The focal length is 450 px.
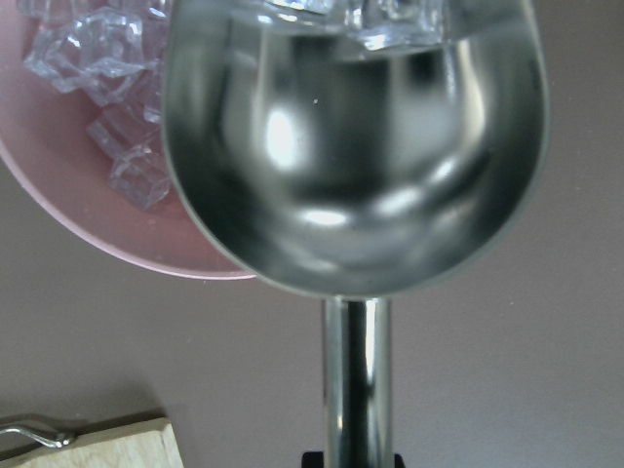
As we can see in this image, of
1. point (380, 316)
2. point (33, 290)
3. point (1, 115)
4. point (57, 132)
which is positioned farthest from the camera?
point (33, 290)

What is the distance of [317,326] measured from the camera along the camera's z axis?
28.4 centimetres

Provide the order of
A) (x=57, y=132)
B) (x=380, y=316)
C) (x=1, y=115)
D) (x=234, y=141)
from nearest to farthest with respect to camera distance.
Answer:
(x=380, y=316)
(x=234, y=141)
(x=1, y=115)
(x=57, y=132)

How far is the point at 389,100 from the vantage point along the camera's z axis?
0.13 m

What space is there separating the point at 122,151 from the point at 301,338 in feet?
0.50

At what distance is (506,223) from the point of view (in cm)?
12.4

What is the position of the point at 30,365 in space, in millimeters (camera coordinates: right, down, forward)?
(-180, 85, 286)

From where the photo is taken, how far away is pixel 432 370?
28.8cm

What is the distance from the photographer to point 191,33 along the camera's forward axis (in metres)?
0.13

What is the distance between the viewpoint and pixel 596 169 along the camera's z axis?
27.5 centimetres

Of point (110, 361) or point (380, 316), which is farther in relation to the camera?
point (110, 361)

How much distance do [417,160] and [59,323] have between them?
25.8cm

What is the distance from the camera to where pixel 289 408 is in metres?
0.29

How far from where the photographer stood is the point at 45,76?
0.665 ft

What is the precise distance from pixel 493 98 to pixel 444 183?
2.7 cm

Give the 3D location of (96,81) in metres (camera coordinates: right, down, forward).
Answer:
(-0.102, -0.071, 0.211)

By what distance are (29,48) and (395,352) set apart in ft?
0.83

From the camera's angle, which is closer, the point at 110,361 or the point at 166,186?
the point at 166,186

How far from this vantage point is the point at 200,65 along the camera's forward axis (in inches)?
4.96

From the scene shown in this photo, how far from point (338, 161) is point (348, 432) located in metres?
0.07

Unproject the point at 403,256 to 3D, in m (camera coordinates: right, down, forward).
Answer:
(0.024, 0.006, 0.120)

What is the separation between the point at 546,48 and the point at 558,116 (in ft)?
0.13

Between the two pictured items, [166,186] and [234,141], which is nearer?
[234,141]
